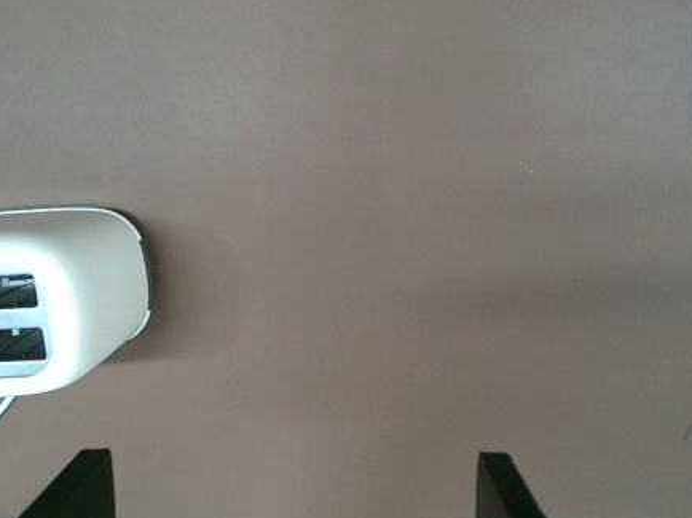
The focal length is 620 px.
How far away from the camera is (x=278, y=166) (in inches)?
23.24

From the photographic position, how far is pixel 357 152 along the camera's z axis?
58.7 cm

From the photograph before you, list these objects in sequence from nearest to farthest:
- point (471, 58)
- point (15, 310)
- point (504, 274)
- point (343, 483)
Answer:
point (15, 310)
point (471, 58)
point (504, 274)
point (343, 483)

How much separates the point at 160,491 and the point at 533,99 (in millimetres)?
552

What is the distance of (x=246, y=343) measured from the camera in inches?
24.60

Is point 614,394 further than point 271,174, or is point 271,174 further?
point 614,394

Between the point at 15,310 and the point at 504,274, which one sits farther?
the point at 504,274

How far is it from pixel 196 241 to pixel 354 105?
7.93 inches

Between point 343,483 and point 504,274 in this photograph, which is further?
point 343,483

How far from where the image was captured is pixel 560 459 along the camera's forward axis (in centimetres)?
64.4

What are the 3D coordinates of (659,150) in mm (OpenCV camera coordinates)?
(294, -102, 583)

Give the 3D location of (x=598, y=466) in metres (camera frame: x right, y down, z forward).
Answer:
(0.262, 0.215, 0.645)

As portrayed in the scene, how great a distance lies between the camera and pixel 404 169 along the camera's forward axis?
0.589m

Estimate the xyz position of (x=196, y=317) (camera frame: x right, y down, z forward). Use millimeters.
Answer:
(-150, 59, 620)

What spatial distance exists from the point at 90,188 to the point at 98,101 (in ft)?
0.277

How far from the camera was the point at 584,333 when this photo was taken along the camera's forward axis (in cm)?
61.8

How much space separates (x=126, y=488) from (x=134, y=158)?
0.352 m

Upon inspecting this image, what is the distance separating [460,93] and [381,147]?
8.7cm

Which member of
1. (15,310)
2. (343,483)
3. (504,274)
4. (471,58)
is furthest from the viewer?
(343,483)

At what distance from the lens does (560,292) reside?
610mm

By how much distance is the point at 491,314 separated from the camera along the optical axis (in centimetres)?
61.5

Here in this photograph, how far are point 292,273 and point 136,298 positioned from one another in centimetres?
15.0

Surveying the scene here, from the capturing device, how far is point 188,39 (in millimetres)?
568
